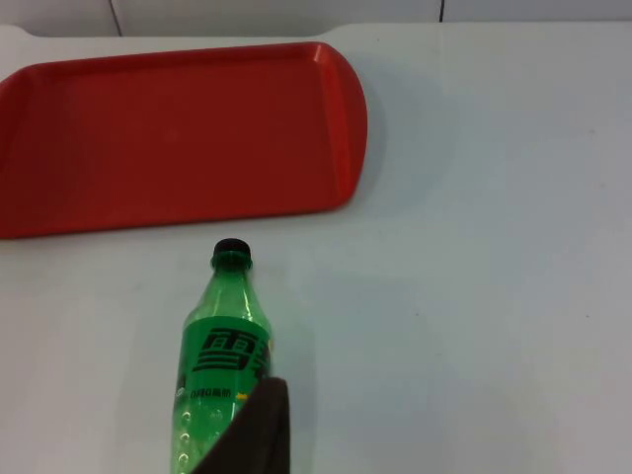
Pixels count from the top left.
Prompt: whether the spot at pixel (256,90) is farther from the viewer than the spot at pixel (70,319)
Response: yes

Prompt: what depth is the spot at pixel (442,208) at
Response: 0.526 m

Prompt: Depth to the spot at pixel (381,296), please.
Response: 0.469 m

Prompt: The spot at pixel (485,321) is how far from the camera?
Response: 0.451 m

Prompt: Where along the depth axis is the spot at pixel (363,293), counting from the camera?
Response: 0.472 m

